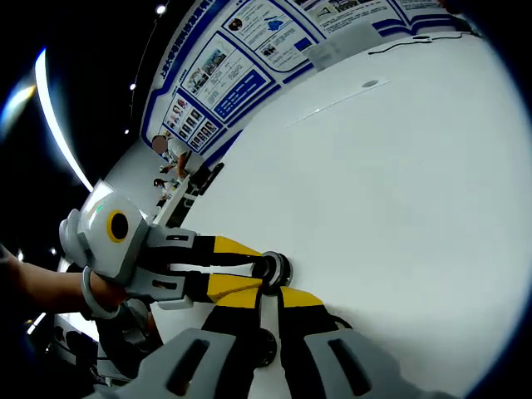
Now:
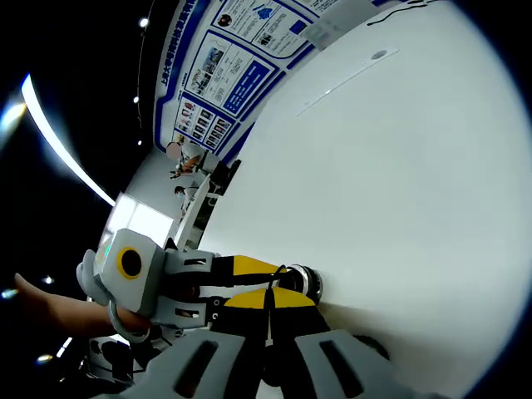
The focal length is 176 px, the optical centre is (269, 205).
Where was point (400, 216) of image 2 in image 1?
[365, 217]
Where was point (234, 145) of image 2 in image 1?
[218, 149]
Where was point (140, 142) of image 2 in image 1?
[127, 131]
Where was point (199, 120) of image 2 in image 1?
[188, 119]
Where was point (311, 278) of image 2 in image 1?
[284, 264]
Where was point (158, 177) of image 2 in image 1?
[138, 169]
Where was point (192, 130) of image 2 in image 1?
[179, 128]
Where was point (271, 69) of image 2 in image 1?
[267, 80]
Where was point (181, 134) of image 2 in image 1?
[168, 130]
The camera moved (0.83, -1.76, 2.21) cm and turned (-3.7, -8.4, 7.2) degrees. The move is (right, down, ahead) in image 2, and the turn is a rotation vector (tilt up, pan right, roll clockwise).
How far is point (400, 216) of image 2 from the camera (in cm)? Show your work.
Match in image 1: (365, 217)
Lens distortion: too large to triangulate
Depth ≈ 10.2 cm
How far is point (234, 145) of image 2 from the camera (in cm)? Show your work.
Match in image 1: (218, 149)
Lens distortion: small
With the camera's turn undone = (218, 149) rotated by (3.7, 8.4, -7.2) degrees = (237, 144)
Disparity in x = 237 - 234 = 3 px, too small to triangulate
Depth ≈ 311.8 cm
